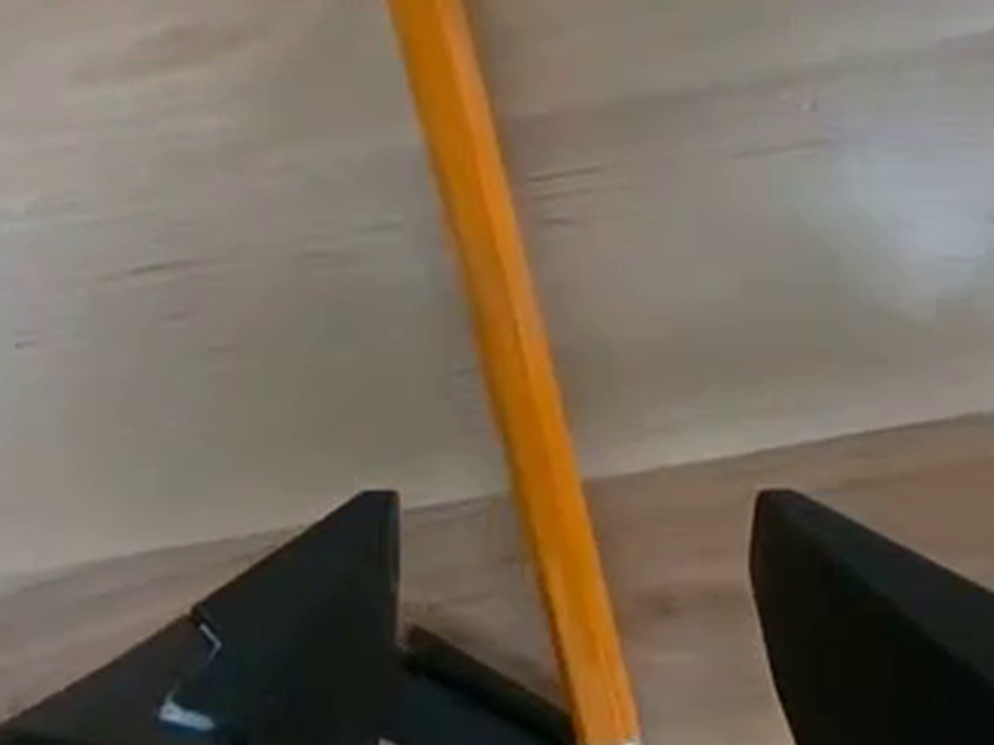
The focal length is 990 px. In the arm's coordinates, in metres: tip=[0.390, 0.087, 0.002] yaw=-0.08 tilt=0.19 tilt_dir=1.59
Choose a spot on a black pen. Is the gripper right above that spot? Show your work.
Black pen: pixel (486, 722)
Going straight down, the gripper lands at: (594, 531)
Offset right in the picture ≈ -0.012 m
Offset up in the picture ≈ -0.026 m
Picture right, in the arm's axes = (cos(yaw), sin(yaw)) = (cos(-0.08), sin(-0.08)) = (0.997, -0.080)
Picture up, in the arm's axes = (-sin(yaw), cos(yaw)) = (0.080, 0.997)
Move = offset right × picture right + offset up × picture up = -0.012 × (0.997, -0.080) + (-0.026) × (0.080, 0.997) = (-0.014, -0.025) m
Goal = tip + move = (0.390, 0.087) + (-0.014, -0.025) = (0.376, 0.062) m
Distance to move = √((-0.014)² + (-0.025)²) = 0.029 m
Lined up (within 0.02 m)? 0.029 ≥ 0.02, so no
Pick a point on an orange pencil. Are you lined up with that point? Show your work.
Orange pencil: pixel (474, 213)
Going straight down, the gripper lands at: (594, 531)
Offset right in the picture ≈ -0.013 m
Offset up in the picture ≈ 0.037 m
Picture right, in the arm's axes = (cos(yaw), sin(yaw)) = (cos(-0.08), sin(-0.08)) = (0.997, -0.080)
Picture up, in the arm's axes = (-sin(yaw), cos(yaw)) = (0.080, 0.997)
Move = offset right × picture right + offset up × picture up = -0.013 × (0.997, -0.080) + 0.037 × (0.080, 0.997) = (-0.010, 0.038) m
Goal = tip + move = (0.390, 0.087) + (-0.010, 0.038) = (0.380, 0.125) m
Distance to move = √((-0.010)² + 0.038²) = 0.039 m
Lined up (within 0.02 m)? 0.039 ≥ 0.02, so no
